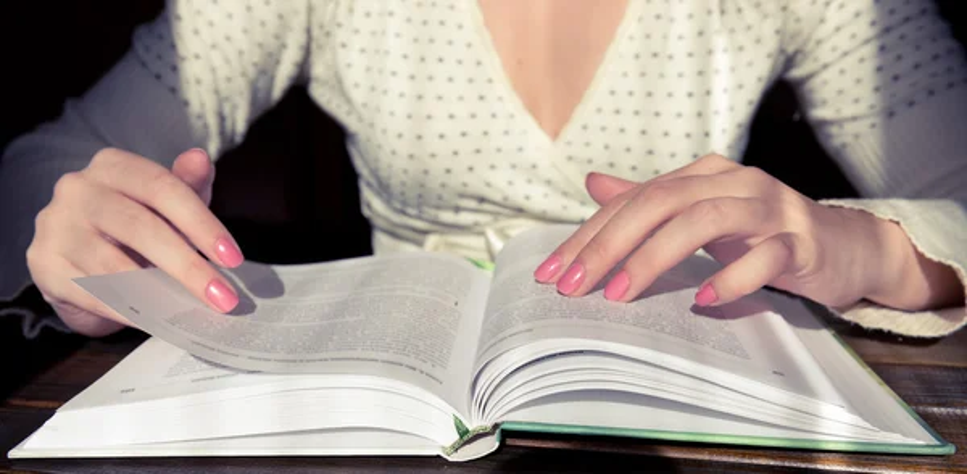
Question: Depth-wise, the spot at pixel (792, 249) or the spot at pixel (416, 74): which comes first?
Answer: The spot at pixel (792, 249)

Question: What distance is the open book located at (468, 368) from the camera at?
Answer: Approximately 0.425 metres

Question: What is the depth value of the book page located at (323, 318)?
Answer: Approximately 0.461 metres

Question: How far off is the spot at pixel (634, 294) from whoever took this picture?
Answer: Approximately 0.442 metres

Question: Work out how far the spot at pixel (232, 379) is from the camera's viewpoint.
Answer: Approximately 0.410 metres

